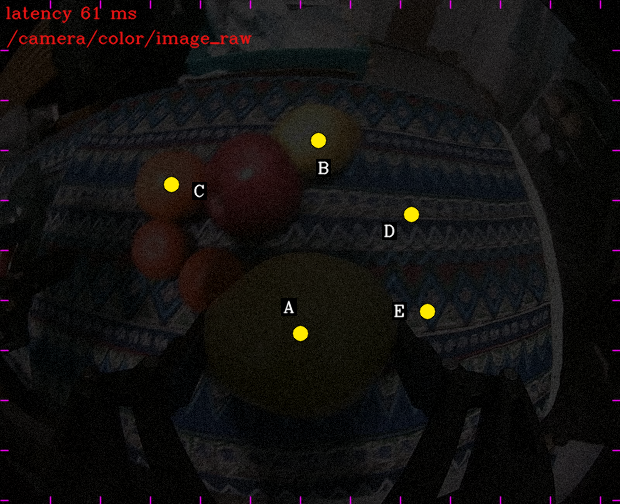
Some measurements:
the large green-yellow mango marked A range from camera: 7.8cm
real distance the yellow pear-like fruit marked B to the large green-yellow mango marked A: 13.4cm
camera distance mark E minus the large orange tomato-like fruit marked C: 2.5cm
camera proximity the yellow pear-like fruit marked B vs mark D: the yellow pear-like fruit marked B
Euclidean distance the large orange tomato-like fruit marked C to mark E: 21.9cm
